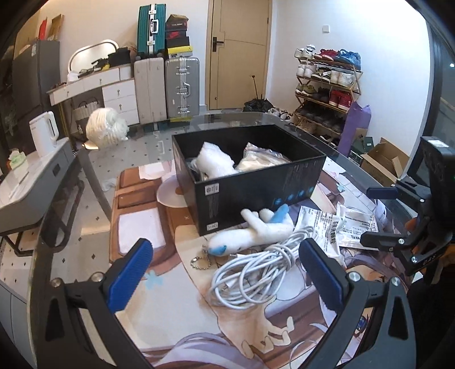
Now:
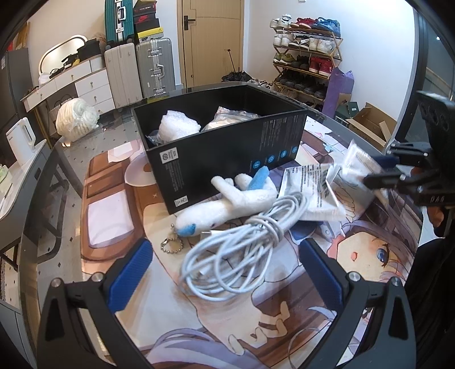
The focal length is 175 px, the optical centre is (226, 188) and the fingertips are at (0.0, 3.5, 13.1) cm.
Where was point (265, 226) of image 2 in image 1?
[281, 253]
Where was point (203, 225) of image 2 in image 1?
[232, 248]
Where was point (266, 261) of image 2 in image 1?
[279, 282]
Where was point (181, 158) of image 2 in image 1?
[220, 192]
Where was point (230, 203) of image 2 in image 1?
[255, 232]
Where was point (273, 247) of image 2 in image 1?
[286, 270]
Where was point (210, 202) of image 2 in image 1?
[238, 230]
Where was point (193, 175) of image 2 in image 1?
[226, 206]
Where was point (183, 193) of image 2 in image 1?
[215, 220]
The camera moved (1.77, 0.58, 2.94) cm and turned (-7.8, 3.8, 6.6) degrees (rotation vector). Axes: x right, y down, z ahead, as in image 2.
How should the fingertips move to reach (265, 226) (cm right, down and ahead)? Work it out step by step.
Same point in image 1: (281, 253)
Lens distortion: small
Without the rotation = (281, 253) rotated by (7.8, -3.8, -6.6) degrees = (272, 221)
Disparity in x = 272 - 265 = 7 px, too small to triangulate
Depth ≈ 11.9 cm
Right of the camera = (x - centre x) * depth / focal length = (265 - 226) * 11.9 / 175 = 2.7 cm
Down from the camera = (y - centre y) * depth / focal length = (226 - 188) * 11.9 / 175 = 2.6 cm
Offset = (right, down, depth) - fingertips = (2.7, 2.6, 11.9) - (0.0, 3.5, 13.1) = (2.7, -0.9, -1.2) cm
Between the fingers? maybe
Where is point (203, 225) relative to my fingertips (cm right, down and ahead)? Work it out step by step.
Same point in image 1: (232, 248)
Lens distortion: too large to triangulate
Depth ≈ 12.5 cm
Right of the camera = (x - centre x) * depth / focal length = (203 - 226) * 12.5 / 175 = -1.6 cm
Down from the camera = (y - centre y) * depth / focal length = (225 - 188) * 12.5 / 175 = 2.6 cm
Offset = (right, down, depth) - fingertips = (-1.6, 2.6, 12.5) - (0.0, 3.5, 13.1) = (-1.6, -0.9, -0.6) cm
Between the fingers? yes
